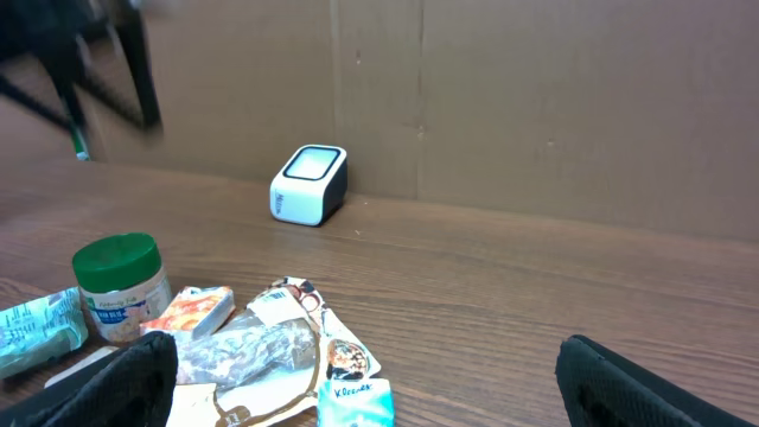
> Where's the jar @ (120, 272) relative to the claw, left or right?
Left
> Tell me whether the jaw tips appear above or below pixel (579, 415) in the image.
Above
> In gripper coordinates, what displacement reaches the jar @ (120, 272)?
Left by 22.1cm; down by 11.2cm; forward by 20.3cm
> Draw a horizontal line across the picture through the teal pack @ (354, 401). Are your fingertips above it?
Yes
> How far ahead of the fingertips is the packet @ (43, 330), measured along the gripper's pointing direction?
18.3cm
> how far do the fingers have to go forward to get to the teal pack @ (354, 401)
11.6cm
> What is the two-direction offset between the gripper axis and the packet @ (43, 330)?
Left by 28.9cm; down by 15.9cm
